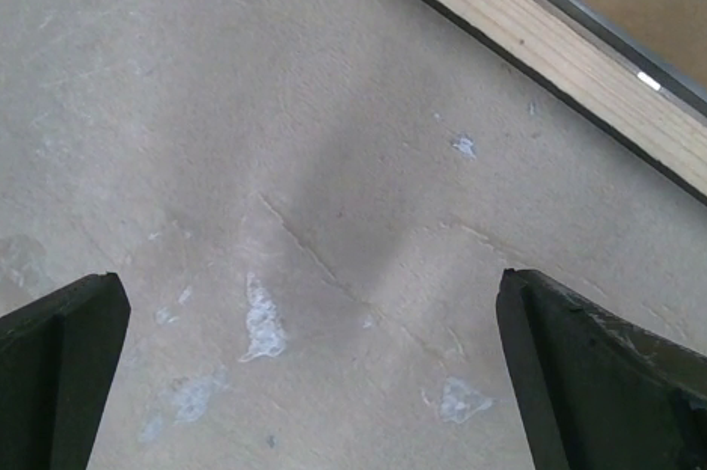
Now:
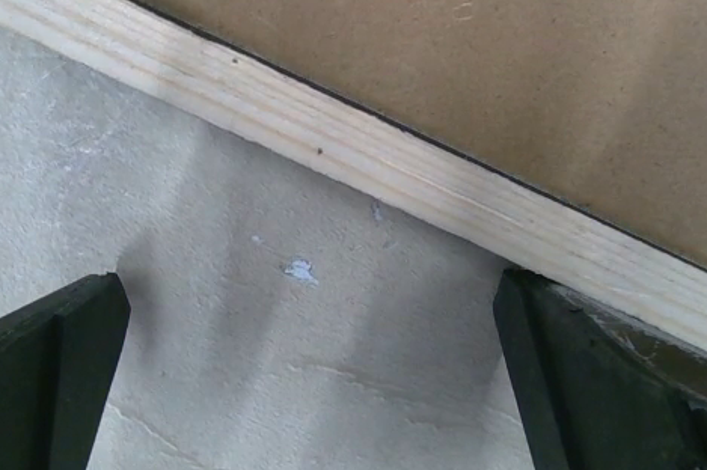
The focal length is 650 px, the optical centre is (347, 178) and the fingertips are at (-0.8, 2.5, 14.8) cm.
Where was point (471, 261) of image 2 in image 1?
[594, 159]
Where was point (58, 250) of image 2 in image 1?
[282, 102]
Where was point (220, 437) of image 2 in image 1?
[372, 274]
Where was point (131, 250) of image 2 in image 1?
[339, 110]
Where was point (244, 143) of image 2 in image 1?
[458, 31]
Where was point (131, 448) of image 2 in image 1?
[299, 273]
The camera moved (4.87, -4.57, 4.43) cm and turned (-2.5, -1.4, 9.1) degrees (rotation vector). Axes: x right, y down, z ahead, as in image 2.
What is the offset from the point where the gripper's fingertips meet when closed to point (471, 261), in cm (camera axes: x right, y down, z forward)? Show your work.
In image 1: (594, 159)
Lens distortion: small
Without the rotation = (594, 159) rotated by (2.5, 1.4, -9.1) degrees = (605, 90)
Parallax in y = 90 - 261 = -171 px
Pixels from centre = 90 - 178 = -88 px
Depth = (focal length · move down - pixels from centre · move ahead) / parallax = (650 · (-4.57) - (-88) · 4.43) / (-171) = (-2970.5 - (-389.84)) / (-171) = -2580.66 / (-171) = 15.1 cm
Right of the camera = (x - centre x) · depth / focal length = (471 - 347) · 15.1 / 650 = 2.9 cm
Down from the camera = (y - centre y) · depth / focal length = (261 - 178) · 15.1 / 650 = 1.9 cm
From the fingertips = (right, down, depth) - fingertips = (2.9, 1.9, 15.1) - (-0.8, 2.5, 14.8) = (3.7, -0.6, 0.3) cm
If I closed now, would that point be between the fingertips? maybe
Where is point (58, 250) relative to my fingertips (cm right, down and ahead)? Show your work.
In image 1: (282, 102)
Lens distortion: small
Without the rotation = (282, 102) rotated by (2.5, 1.4, -9.1) degrees = (284, 83)
Parallax in x = 284 - 58 = 226 px
Pixels from centre = 284 - 347 = -63 px
Depth = (focal length · move right - pixels from centre · move ahead) / parallax = (650 · 4.87 - (-63) · 4.43) / 226 = (3165.5 - (-279.09)) / 226 = 3444.59 / 226 = 15.2 cm
Right of the camera = (x - centre x) · depth / focal length = (58 - 347) · 15.2 / 650 = -6.8 cm
Down from the camera = (y - centre y) · depth / focal length = (250 - 178) · 15.2 / 650 = 1.7 cm
From the fingertips = (right, down, depth) - fingertips = (-6.8, 1.7, 15.2) - (-0.8, 2.5, 14.8) = (-6.0, -0.8, 0.4) cm
If I closed now, would that point be between the fingertips? no
